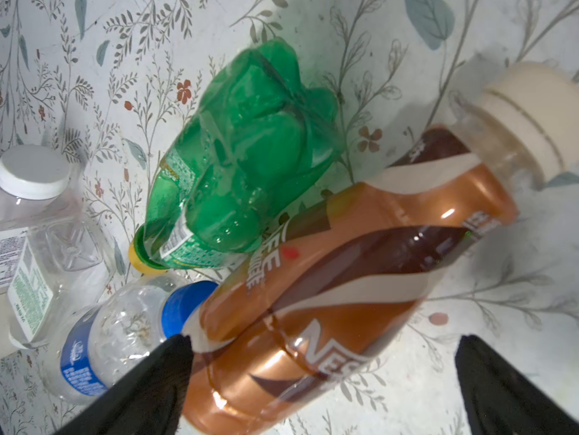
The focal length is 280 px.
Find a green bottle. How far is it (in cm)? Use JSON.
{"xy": [257, 145], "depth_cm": 9.8}
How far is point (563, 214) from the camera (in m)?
0.098
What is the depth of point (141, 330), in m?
0.152
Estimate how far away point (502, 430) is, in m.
0.081
